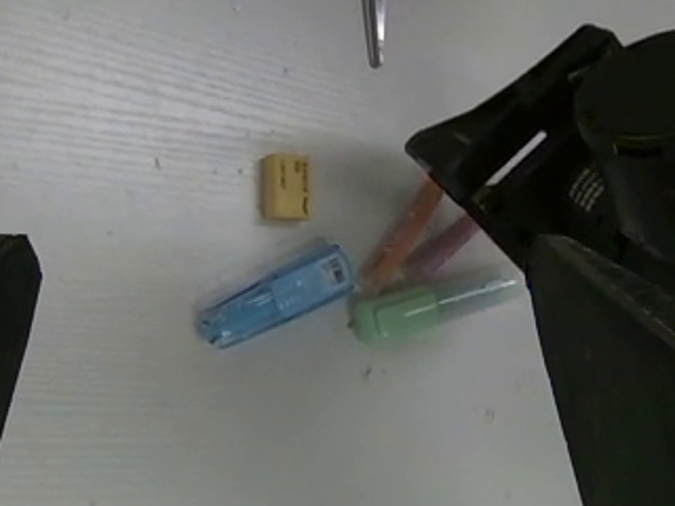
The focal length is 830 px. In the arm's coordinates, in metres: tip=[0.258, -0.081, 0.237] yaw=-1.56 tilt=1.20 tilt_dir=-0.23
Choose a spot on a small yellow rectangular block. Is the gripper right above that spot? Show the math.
Small yellow rectangular block: at (287, 190)
Going straight down, the gripper lands at: (8, 317)
Gap right in the image ≈ 0.126 m
Gap up in the image ≈ 0.065 m
Image right, in the arm's axes = (cos(yaw), sin(yaw)) = (cos(-1.56), sin(-1.56)) = (0.011, -1.000)
Image up, in the arm's axes = (-sin(yaw), cos(yaw)) = (1.000, 0.011)
Move = gap right * image right + gap up * image up = 0.126 * (0.011, -1.000) + 0.065 * (1.000, 0.011) = (0.066, -0.125) m
Target = tip + move = (0.258, -0.081) + (0.066, -0.125) = (0.324, -0.206) m
Length of the move = sqrt(0.066^2 + (-0.125)^2) = 0.141 m
Lined up (within 0.02 m)? 0.141 >= 0.02, so no
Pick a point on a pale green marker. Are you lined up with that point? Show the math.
Pale green marker: at (403, 313)
Going straight down, the gripper lands at: (8, 317)
Gap right in the image ≈ 0.195 m
Gap up in the image ≈ 0.007 m
Image right, in the arm's axes = (cos(yaw), sin(yaw)) = (cos(-1.56), sin(-1.56)) = (0.011, -1.000)
Image up, in the arm's axes = (-sin(yaw), cos(yaw)) = (1.000, 0.011)
Move = gap right * image right + gap up * image up = 0.195 * (0.011, -1.000) + 0.007 * (1.000, 0.011) = (0.009, -0.195) m
Target = tip + move = (0.258, -0.081) + (0.009, -0.195) = (0.267, -0.276) m
Length of the move = sqrt(0.009^2 + (-0.195)^2) = 0.195 m
Lined up (within 0.02 m)? 0.195 >= 0.02, so no
